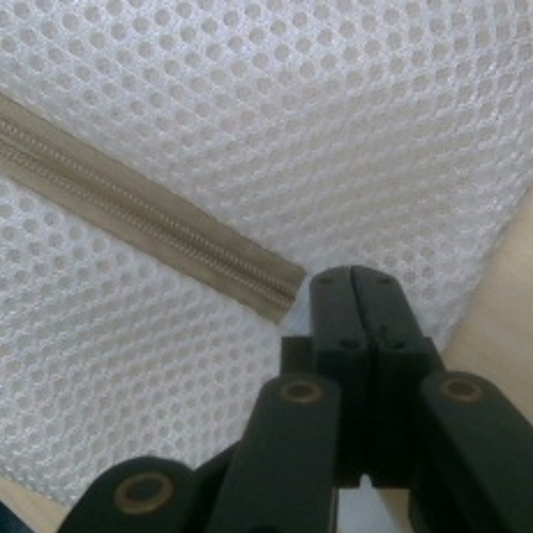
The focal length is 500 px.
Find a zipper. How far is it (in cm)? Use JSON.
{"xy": [47, 162], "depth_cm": 11.1}
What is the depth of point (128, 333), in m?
0.12
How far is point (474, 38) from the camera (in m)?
0.09
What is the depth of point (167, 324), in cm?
11.5
